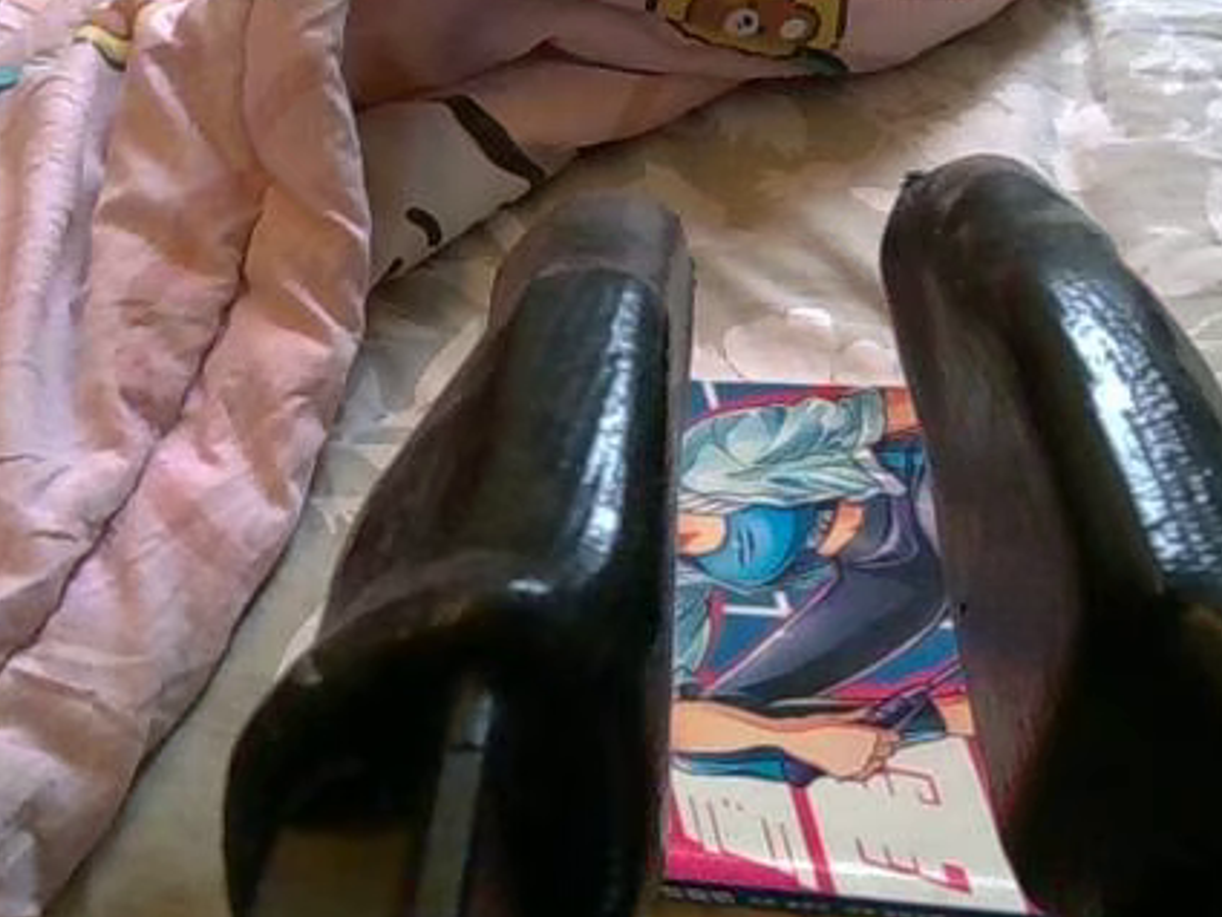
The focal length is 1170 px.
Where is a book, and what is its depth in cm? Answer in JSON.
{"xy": [825, 759], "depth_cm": 27.9}
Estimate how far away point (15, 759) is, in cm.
27.3
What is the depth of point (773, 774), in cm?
27.8
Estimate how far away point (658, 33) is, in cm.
42.6
